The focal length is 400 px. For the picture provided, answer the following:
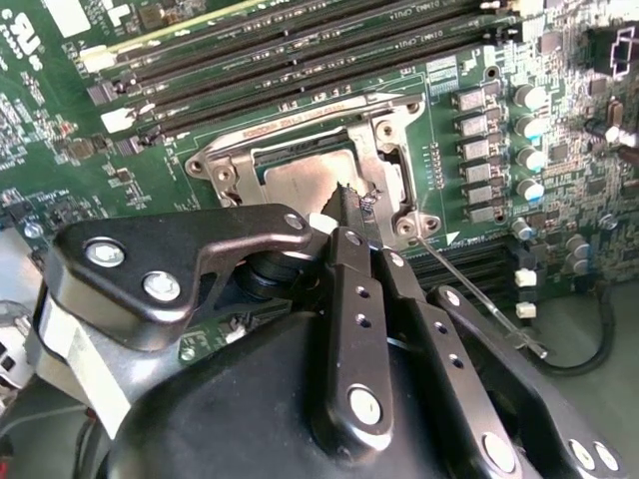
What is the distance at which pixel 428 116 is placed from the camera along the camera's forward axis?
0.161 m

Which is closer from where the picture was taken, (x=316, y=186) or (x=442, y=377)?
(x=442, y=377)

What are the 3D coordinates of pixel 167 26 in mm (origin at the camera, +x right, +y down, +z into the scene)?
(-55, -77, 142)

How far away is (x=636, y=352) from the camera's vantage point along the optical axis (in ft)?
0.570

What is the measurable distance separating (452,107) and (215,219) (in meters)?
0.112

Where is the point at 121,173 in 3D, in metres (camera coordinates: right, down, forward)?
(-0.086, -0.028, 0.171)

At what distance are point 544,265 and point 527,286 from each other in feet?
0.075

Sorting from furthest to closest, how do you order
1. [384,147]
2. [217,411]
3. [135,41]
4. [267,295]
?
[384,147] > [135,41] > [267,295] > [217,411]

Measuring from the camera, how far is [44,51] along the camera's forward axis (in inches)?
5.81

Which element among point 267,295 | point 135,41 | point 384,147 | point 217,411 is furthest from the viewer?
point 384,147

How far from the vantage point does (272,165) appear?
16.6 centimetres

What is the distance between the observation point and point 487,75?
0.501 ft

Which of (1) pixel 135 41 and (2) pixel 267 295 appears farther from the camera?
(1) pixel 135 41

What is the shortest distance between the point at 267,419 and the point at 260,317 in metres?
0.132

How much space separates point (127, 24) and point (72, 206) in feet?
0.279

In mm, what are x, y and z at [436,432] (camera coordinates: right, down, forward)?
(23, 37, 75)

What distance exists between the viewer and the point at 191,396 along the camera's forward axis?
0.200 feet

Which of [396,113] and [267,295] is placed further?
[396,113]

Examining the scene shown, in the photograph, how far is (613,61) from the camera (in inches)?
5.47

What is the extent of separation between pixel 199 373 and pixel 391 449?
35 millimetres

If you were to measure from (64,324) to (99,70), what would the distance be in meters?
0.104

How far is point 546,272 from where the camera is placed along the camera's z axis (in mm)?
199

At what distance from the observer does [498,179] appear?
0.174m
